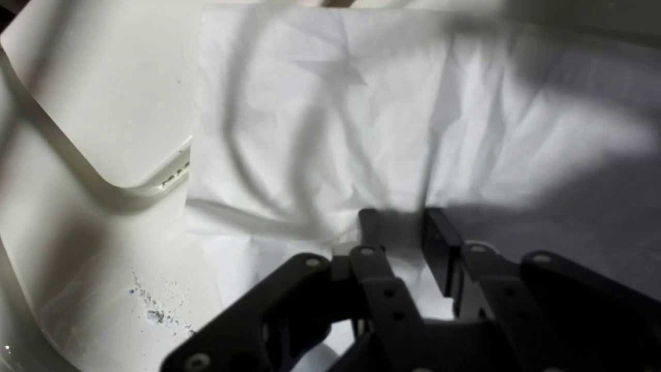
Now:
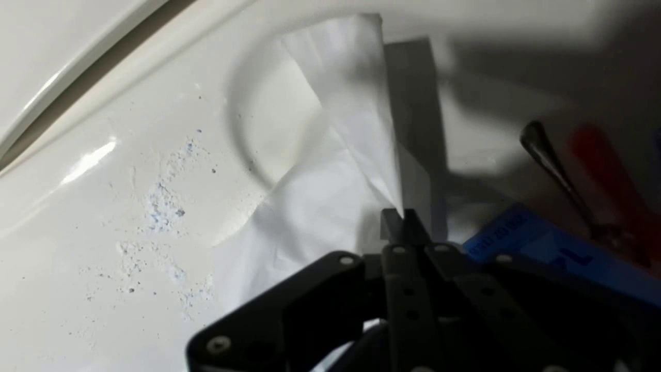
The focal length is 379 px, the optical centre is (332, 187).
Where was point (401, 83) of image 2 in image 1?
out of view
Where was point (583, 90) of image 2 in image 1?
out of view
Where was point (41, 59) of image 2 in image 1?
out of view
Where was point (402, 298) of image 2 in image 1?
on the gripper
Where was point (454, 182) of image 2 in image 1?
out of view
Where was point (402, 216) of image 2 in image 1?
on the gripper
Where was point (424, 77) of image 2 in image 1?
out of view
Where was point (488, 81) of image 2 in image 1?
out of view
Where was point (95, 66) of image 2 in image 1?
out of view
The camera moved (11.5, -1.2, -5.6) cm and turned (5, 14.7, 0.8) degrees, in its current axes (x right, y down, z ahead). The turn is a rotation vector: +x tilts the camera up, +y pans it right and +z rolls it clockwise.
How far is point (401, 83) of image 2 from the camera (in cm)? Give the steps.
Match in image 1: out of view, so can't triangulate
Depth by eye ≈ 23.6 cm
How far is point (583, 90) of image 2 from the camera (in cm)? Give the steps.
Match in image 1: out of view, so can't triangulate
Depth by eye ≈ 26.3 cm
